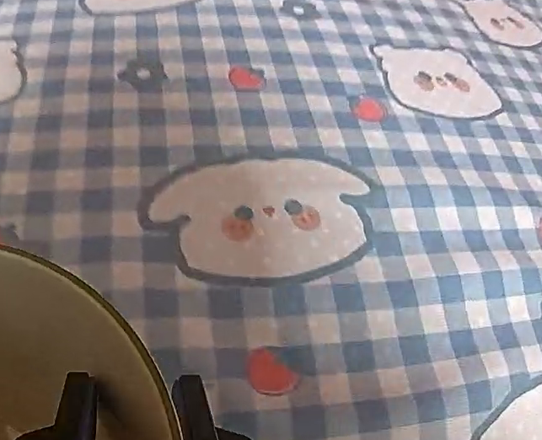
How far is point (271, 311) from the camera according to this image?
0.232 meters

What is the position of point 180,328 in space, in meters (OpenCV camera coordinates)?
(-0.038, 0.047, 0.218)

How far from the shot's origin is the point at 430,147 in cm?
31.6

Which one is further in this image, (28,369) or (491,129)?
(491,129)

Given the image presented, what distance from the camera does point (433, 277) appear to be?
0.854ft

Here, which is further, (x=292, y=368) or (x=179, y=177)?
(x=179, y=177)

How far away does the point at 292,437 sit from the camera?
0.660 feet

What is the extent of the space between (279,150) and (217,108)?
0.150ft

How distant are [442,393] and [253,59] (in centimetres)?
22.9

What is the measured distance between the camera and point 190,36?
33.5 centimetres

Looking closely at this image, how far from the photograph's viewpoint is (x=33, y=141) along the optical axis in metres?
0.261

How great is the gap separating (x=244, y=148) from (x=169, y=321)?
0.359 feet

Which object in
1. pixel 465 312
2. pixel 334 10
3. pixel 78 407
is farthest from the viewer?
pixel 334 10

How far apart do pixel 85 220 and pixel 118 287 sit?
40 mm

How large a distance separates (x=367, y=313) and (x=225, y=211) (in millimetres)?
85

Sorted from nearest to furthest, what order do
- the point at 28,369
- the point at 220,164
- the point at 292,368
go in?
the point at 28,369, the point at 292,368, the point at 220,164

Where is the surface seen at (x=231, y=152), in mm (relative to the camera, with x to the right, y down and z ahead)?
(-21, -37, 281)

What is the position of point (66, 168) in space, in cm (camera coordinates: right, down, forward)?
(-10.5, -2.8, 25.5)

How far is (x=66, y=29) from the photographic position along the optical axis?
12.69 inches

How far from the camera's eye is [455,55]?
0.387 m

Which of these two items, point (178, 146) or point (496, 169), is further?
point (496, 169)

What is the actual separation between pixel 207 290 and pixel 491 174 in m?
0.202

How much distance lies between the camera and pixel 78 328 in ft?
0.344
